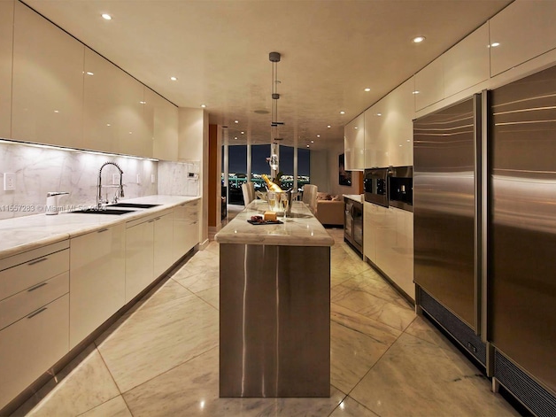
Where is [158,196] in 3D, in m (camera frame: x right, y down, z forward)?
(-1.95, -0.20, 4.85)

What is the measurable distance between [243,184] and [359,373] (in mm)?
3808

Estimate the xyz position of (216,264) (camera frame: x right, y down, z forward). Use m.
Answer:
(-0.92, 0.83, 4.44)

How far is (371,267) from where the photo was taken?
439cm

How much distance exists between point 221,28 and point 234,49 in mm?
374

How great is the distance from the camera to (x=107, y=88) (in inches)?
116

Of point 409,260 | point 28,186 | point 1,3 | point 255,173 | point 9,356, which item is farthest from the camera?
point 255,173

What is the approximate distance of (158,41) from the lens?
8.39 feet

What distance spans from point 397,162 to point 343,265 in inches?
70.8

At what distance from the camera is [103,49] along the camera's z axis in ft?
8.81

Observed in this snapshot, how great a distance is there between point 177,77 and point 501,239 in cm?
347

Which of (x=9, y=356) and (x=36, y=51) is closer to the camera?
(x=9, y=356)

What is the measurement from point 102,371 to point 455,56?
137 inches

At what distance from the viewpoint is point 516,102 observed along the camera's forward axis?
1.60 meters

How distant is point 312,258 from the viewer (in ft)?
5.64

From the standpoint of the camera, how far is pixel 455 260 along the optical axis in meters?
2.14

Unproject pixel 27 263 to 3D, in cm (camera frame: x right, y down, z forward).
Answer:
(-133, 29, 159)

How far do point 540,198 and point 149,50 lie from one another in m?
3.10

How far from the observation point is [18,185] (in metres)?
2.30

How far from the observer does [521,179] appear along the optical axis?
1.57 meters

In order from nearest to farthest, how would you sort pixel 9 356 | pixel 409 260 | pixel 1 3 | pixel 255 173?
pixel 9 356 < pixel 1 3 < pixel 409 260 < pixel 255 173

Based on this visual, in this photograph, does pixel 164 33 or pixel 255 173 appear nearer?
pixel 164 33

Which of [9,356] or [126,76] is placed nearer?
[9,356]
